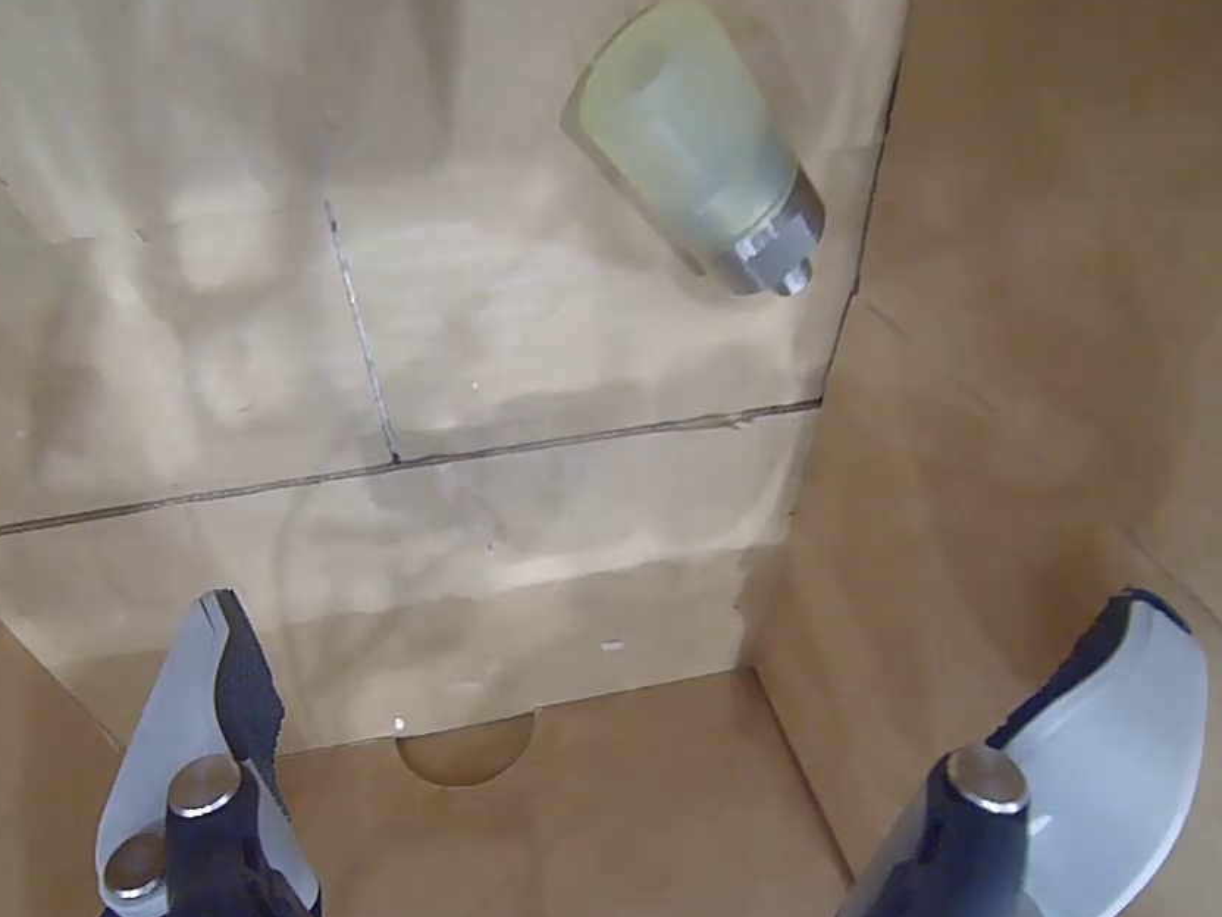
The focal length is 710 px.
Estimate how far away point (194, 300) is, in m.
0.138
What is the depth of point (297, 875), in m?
0.081
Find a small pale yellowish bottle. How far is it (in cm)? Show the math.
Location: (695, 159)
Endpoints: (646, 218), (769, 107)
Span in pixels = sqrt((769 - 646)**2 + (218 - 107)**2) = 166 px
True span ~ 3.1 cm
Depth = focal length * true span / span in pixels = 710 * 3.1 / 166 = 13.3 cm
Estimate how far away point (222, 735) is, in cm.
8.8
